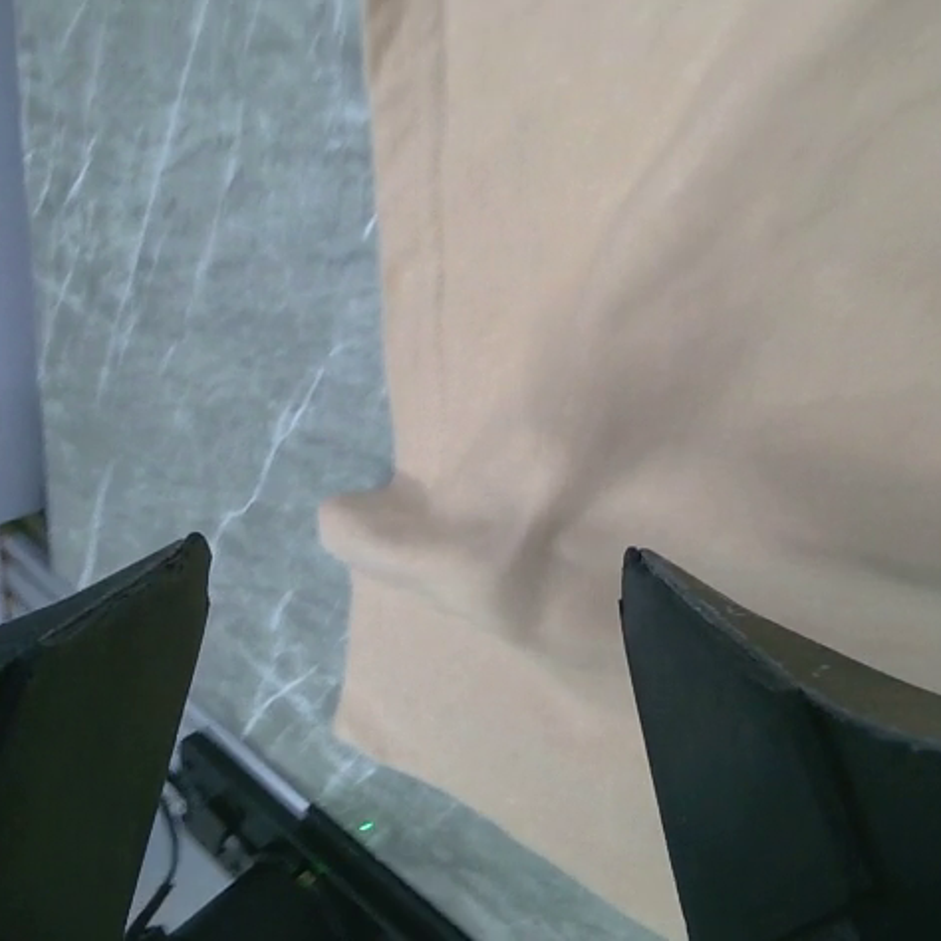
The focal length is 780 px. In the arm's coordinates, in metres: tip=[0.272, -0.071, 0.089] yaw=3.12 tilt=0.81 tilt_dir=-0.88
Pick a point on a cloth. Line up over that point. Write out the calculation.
Cloth: pixel (731, 261)
Where the gripper would land: (595, 460)
Error right in the image ≈ 0.032 m
Error up in the image ≈ 0.055 m
Image right, in the arm's axes = (cos(yaw), sin(yaw)) = (cos(3.12), sin(3.12)) = (-1.000, 0.022)
Image up, in the arm's axes = (-sin(yaw), cos(yaw)) = (-0.022, -1.000)
Move = error right * image right + error up * image up = 0.032 * (-1.000, 0.022) + 0.055 * (-0.022, -1.000) = (-0.033, -0.054) m
Goal = tip + move = (0.272, -0.071) + (-0.033, -0.054) = (0.239, -0.125) m
Distance to move = sqrt((-0.033)^2 + (-0.054)^2) = 0.063 m
Lined up before the move (within 0.02 m)? 0.063 >= 0.02, so no
